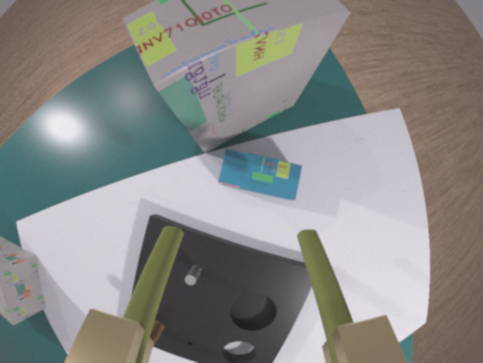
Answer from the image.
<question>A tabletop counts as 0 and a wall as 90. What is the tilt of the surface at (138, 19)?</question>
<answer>about 0 degrees</answer>
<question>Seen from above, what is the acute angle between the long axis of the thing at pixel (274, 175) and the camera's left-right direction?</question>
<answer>about 13 degrees</answer>
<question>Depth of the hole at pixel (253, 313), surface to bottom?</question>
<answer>about 0.5 in</answer>
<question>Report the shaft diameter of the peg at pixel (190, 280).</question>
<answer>about 0.4 in</answer>
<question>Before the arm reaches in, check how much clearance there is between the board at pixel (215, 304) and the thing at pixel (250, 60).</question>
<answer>about 2.9 in</answer>
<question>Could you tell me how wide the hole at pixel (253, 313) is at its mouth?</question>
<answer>about 1.8 in</answer>
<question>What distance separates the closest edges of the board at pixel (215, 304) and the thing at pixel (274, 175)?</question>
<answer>about 2.0 in</answer>
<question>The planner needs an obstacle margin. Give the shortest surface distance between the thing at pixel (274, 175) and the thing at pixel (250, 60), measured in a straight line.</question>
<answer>about 0.5 in</answer>
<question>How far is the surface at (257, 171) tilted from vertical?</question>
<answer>about 90 degrees</answer>
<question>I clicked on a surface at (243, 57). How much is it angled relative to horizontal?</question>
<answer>about 90 degrees</answer>
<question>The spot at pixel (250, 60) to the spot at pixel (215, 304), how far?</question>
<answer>about 7.9 in</answer>
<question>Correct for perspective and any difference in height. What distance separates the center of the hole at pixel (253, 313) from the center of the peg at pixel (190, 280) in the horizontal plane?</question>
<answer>about 2.9 in</answer>
